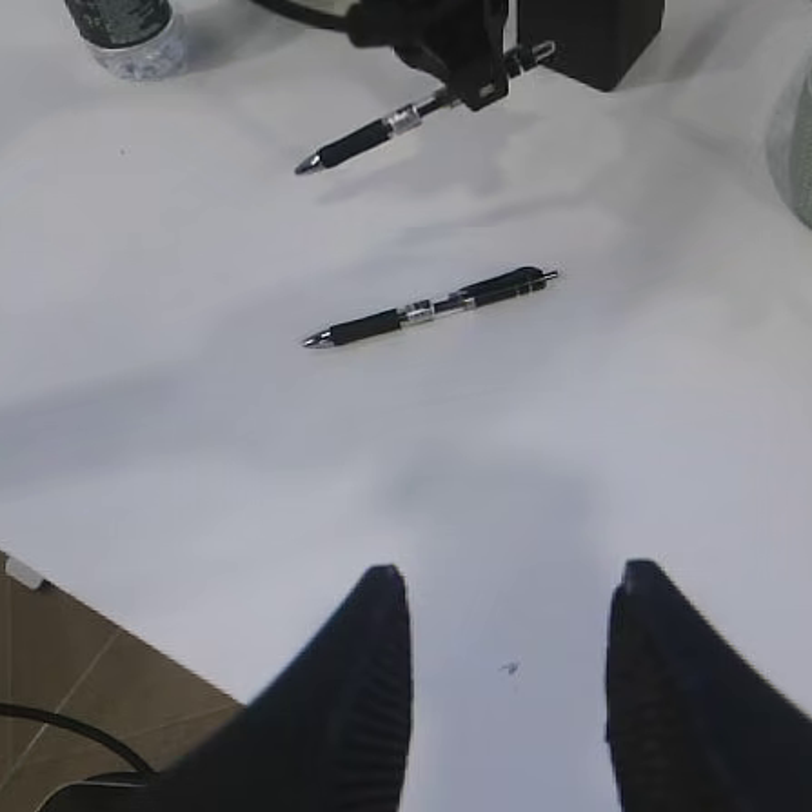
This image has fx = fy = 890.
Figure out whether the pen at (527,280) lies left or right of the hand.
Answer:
Right.
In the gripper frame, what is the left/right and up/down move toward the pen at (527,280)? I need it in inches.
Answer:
Right by 0.8 in / down by 2.9 in.
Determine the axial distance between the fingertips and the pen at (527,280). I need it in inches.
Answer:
15.2 in.
